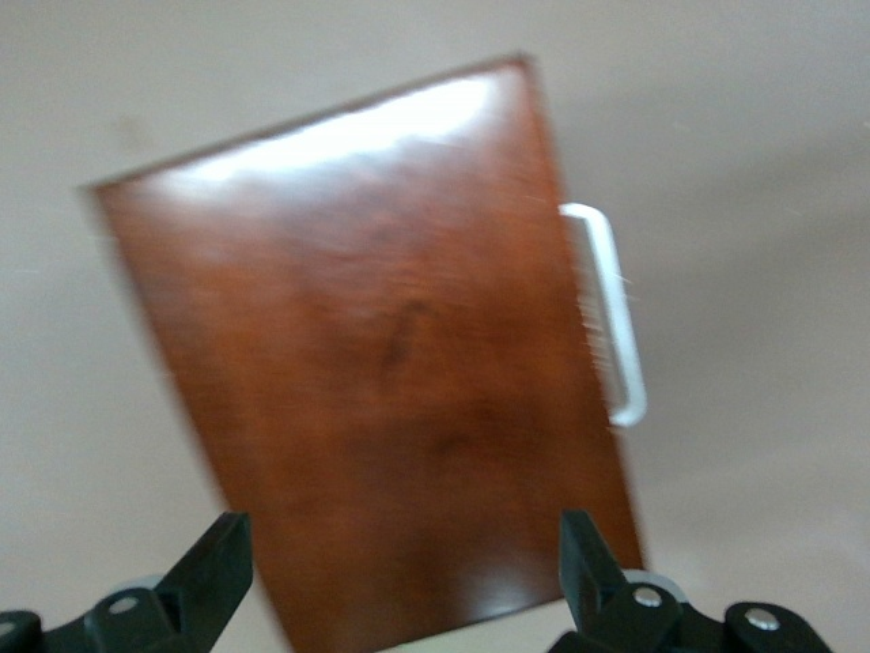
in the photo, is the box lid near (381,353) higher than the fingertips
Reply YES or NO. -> YES
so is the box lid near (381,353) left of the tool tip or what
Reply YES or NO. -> YES
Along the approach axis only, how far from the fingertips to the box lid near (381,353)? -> 6.1 inches
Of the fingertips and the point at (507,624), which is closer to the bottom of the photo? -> the point at (507,624)
